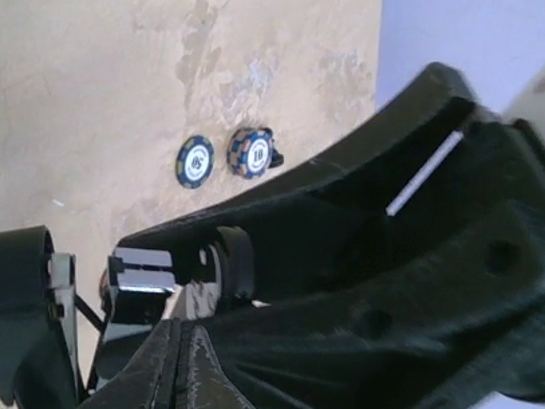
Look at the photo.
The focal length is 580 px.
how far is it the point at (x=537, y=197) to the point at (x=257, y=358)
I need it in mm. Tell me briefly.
Looks like 81 mm.
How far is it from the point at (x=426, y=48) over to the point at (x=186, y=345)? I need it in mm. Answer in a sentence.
My estimate is 583 mm.
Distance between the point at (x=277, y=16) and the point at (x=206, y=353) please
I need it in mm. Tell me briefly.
Approximately 400 mm.
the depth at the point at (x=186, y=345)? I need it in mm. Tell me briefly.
About 119 mm from the camera.
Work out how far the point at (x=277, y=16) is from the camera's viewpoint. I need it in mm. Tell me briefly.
About 471 mm.
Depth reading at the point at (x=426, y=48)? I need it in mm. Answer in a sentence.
That's 639 mm.
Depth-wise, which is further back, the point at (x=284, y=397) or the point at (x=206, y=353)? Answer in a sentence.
The point at (x=284, y=397) sits farther back.
